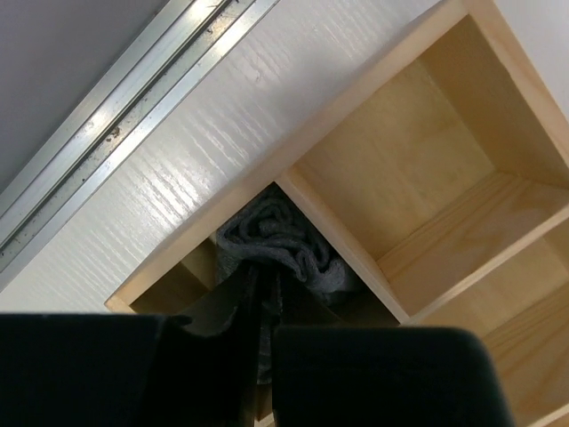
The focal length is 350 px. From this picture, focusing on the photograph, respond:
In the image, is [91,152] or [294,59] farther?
[91,152]

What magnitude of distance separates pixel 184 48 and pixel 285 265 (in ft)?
0.391

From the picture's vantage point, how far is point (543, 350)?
0.515 ft

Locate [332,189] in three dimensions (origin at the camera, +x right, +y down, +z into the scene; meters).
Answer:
(0.023, -0.012, 0.162)

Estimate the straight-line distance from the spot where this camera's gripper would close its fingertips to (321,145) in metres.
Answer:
0.055

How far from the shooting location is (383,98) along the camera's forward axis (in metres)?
0.151

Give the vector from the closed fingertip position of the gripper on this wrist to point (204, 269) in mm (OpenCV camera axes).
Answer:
(-31, 8, 13)

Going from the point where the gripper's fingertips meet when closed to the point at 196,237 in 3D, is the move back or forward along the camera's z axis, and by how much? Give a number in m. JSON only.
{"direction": "back", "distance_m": 0.041}

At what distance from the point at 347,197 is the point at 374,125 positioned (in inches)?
1.34

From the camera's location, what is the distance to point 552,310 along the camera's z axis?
0.168 metres

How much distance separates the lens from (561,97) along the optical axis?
0.496ft

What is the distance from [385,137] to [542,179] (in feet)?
0.202

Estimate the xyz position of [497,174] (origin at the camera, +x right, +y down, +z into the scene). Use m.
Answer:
(0.096, -0.018, 0.154)

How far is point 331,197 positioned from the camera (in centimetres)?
16.2

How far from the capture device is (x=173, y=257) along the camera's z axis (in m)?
0.110

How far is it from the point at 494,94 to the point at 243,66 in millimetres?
98

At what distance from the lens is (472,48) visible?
0.360ft

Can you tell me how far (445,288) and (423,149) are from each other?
66 mm

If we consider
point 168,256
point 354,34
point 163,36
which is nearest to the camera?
point 168,256

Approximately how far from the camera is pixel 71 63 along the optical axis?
0.154 meters

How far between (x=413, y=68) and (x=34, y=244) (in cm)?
21.2

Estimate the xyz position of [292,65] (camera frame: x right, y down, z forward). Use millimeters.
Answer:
(4, -65, 149)

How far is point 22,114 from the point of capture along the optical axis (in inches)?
6.18

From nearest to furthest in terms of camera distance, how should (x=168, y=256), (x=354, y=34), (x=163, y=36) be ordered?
(x=168, y=256), (x=354, y=34), (x=163, y=36)

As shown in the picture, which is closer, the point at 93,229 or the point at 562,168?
the point at 562,168

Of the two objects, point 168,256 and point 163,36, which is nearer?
point 168,256

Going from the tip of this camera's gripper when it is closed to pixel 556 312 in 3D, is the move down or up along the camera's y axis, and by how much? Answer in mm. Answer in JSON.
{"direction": "down", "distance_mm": 29}
